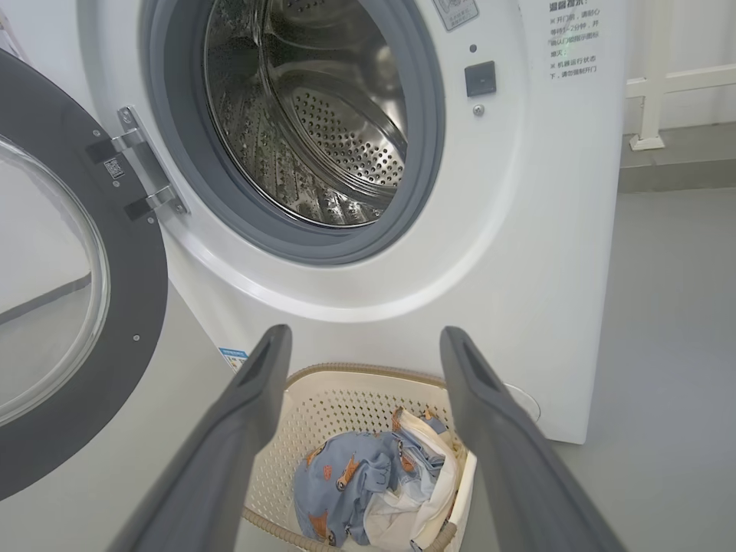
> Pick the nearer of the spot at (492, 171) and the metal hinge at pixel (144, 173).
the spot at (492, 171)
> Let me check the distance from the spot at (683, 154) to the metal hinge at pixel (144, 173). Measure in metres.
1.135 m
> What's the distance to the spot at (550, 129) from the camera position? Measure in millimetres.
270 mm
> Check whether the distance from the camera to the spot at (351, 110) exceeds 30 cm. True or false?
true
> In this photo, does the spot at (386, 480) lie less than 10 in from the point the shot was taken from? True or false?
false
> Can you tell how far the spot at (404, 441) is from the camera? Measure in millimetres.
419 mm
